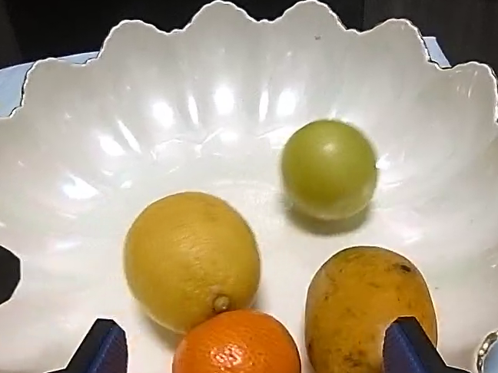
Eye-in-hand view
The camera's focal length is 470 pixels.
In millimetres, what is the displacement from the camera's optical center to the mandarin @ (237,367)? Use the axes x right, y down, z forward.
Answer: (-6, 53, 143)
